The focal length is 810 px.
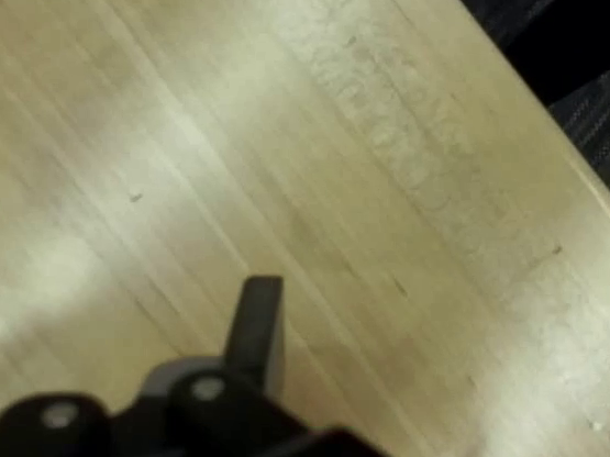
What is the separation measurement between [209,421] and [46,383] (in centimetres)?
12.5

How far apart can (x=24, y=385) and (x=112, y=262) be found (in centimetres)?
3.9

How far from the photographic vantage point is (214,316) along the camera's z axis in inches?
8.76

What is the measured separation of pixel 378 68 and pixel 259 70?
0.034 meters

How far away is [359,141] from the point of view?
230 mm

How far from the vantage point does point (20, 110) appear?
0.734ft

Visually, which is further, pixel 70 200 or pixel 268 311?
pixel 70 200

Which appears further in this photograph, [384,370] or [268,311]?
[384,370]

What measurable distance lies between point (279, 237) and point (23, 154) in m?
0.072

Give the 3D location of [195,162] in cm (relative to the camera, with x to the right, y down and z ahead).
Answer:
(-3.0, -1.8, 22.6)

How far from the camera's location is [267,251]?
0.739 ft

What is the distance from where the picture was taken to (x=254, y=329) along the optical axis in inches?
5.24

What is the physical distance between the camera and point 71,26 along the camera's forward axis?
22.7 centimetres

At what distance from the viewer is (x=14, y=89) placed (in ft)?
0.735

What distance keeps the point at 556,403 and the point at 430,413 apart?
0.123 feet

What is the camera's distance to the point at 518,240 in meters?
0.232

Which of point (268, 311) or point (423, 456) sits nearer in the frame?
point (268, 311)

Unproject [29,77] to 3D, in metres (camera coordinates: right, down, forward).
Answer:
(-0.075, -0.041, 0.225)

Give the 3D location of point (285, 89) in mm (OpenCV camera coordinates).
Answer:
(-5, -40, 230)

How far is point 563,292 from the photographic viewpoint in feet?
0.759

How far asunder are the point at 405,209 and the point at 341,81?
1.62 inches
